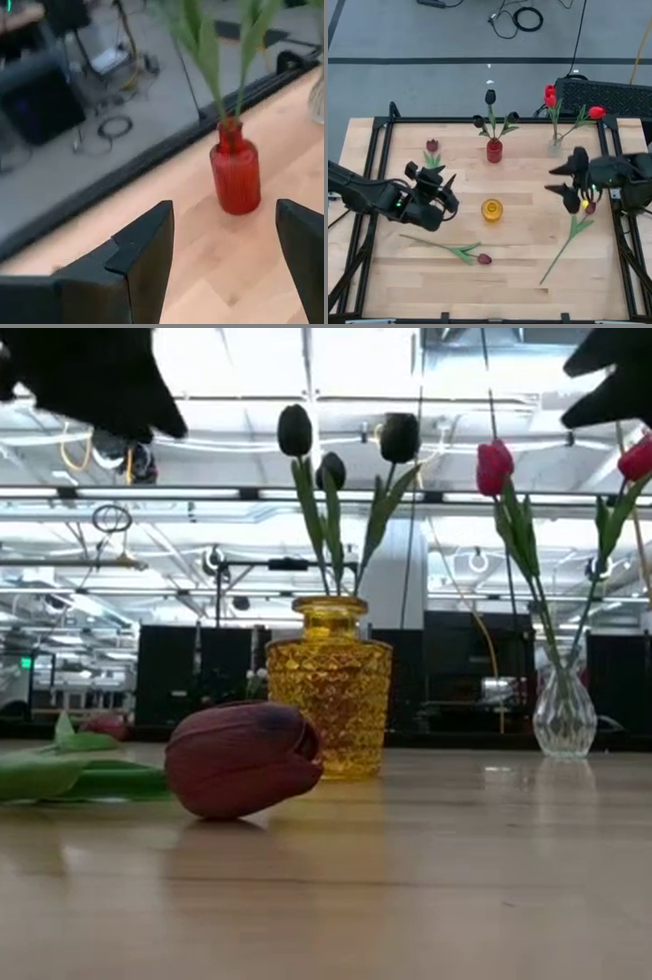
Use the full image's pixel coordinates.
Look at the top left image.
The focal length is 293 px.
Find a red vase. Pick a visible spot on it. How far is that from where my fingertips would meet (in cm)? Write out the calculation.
Where the fingertips would meet: pixel (223, 216), depth ≈ 11.0 cm
Red vase: pixel (234, 171), depth ≈ 33.9 cm
Ahead = object depth - fingertip depth = 33.9 - 11.0 = 22.9 cm
Right of the fingertips ≈ 3.4 cm
Down from the fingertips ≈ -1.2 cm
Straight-line distance = sqrt(ahead^2 + right^2 + down^2) = sqrt(22.9^2 + 3.4^2 + (-1.2)^2) = 23.2 cm
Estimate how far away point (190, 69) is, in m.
2.84
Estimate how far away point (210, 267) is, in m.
0.34
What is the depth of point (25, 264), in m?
0.39
